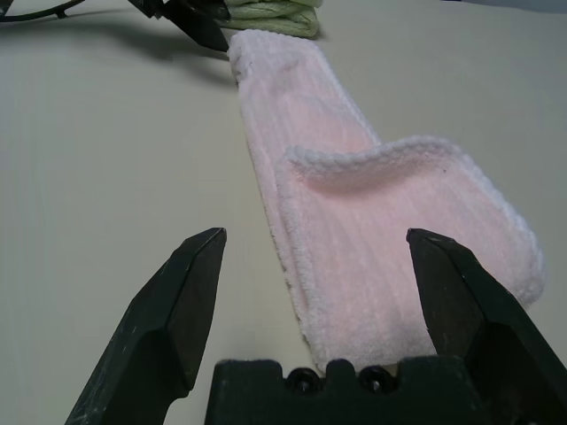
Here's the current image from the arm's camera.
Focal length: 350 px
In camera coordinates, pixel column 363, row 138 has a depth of 0.293m.
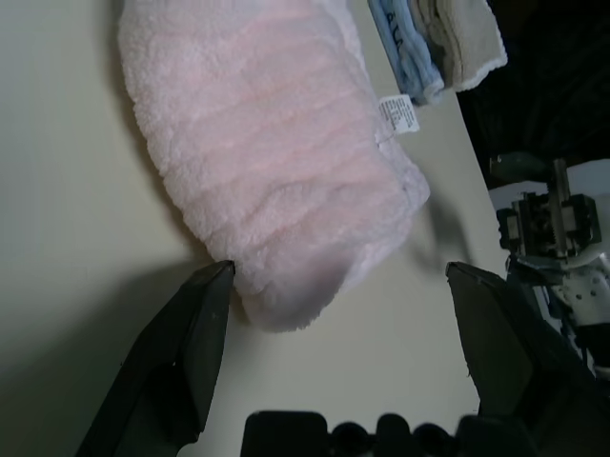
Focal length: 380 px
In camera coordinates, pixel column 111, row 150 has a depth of 0.116m.
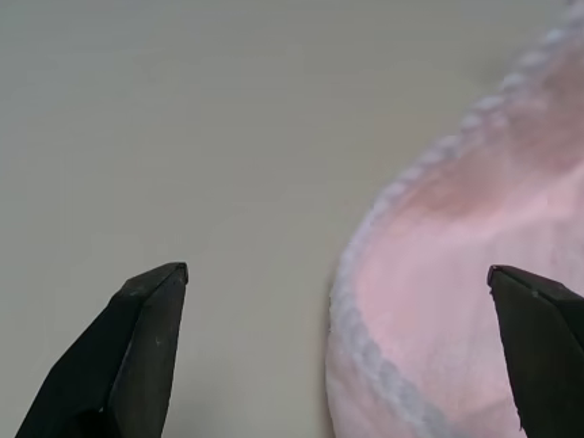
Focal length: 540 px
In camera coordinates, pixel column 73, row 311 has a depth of 0.220m.
